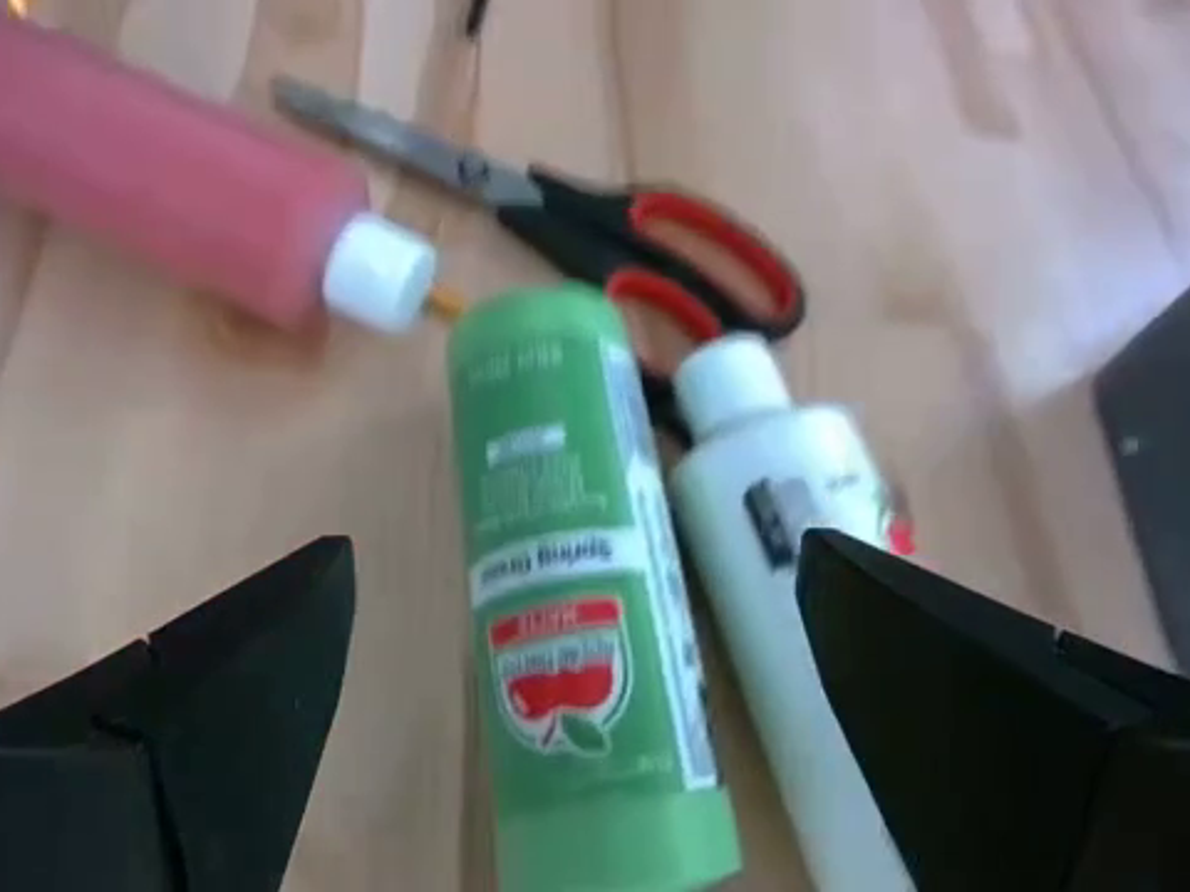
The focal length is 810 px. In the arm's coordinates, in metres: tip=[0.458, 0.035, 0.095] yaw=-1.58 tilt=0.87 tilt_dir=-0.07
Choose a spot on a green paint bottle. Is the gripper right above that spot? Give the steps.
Green paint bottle: pixel (613, 808)
Going straight down, the gripper lands at: (551, 679)
Offset right in the picture ~ 0.011 m
Offset up in the picture ~ -0.024 m
Picture right, in the arm's axes = (cos(yaw), sin(yaw)) = (cos(-1.58), sin(-1.58)) = (-0.009, -1.000)
Picture up, in the arm's axes = (-sin(yaw), cos(yaw)) = (1.000, -0.009)
Move = offset right * picture right + offset up * picture up = 0.011 * (-0.009, -1.000) + (-0.024) * (1.000, -0.009) = (-0.024, -0.011) m
Goal = tip + move = (0.458, 0.035) + (-0.024, -0.011) = (0.434, 0.024) m
Distance to move = sqrt((-0.024)**2 + (-0.011)**2) = 0.026 m
Lined up (within 0.02 m)? 0.026 >= 0.02, so no
